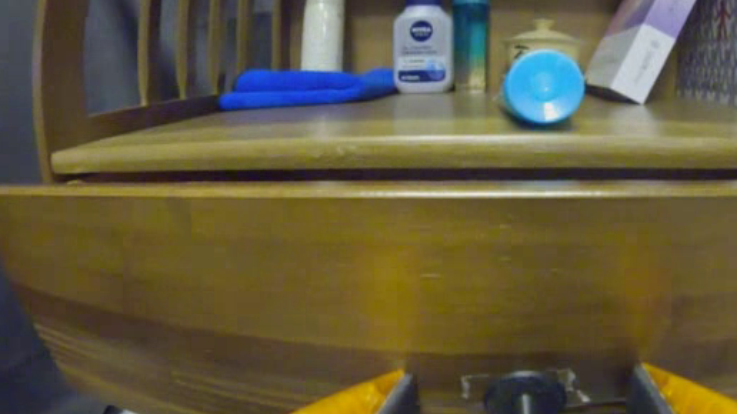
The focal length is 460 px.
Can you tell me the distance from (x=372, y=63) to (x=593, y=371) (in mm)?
471

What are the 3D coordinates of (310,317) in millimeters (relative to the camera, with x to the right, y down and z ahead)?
(-21, 42, 151)

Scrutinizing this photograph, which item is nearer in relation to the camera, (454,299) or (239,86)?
(454,299)

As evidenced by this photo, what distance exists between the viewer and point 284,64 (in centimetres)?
53.9

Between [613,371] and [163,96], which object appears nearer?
[613,371]

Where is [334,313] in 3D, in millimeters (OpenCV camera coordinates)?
(-13, 39, 147)

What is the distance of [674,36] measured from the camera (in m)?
0.266

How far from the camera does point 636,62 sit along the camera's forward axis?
0.284 meters

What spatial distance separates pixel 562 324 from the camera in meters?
0.128

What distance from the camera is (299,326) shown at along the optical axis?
6.05 inches

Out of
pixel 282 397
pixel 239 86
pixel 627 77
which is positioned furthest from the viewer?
pixel 239 86

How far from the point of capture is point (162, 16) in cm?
33.6

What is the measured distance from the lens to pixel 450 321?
137mm

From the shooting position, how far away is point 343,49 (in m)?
0.524

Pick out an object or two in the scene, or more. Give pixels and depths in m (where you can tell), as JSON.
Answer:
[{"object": "small lidded jar", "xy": [542, 39], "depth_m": 0.376}, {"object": "blue cloth", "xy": [300, 89], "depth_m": 0.395}, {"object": "countertop", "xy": [397, 136]}, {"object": "white spray bottle", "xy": [322, 13], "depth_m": 0.469}, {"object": "teal bottle", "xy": [470, 32], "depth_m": 0.453}]

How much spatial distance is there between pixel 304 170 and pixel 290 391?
9.9cm

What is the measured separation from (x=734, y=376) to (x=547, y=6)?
1.539 ft

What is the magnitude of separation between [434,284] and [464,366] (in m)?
0.037
